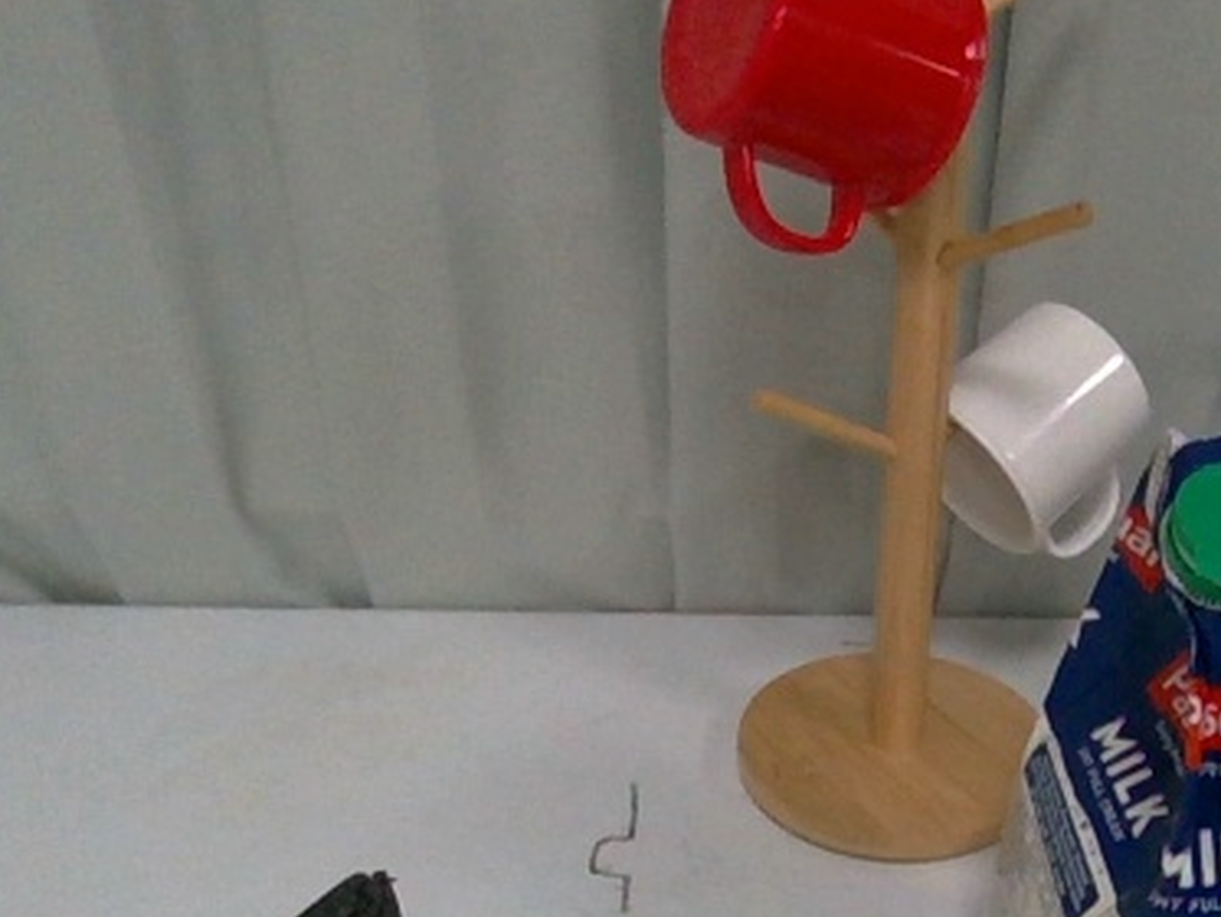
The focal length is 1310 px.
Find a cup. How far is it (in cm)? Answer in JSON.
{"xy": [826, 50], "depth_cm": 35.4}
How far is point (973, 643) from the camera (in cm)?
62.0
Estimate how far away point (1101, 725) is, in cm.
35.6
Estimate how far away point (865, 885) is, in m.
0.480
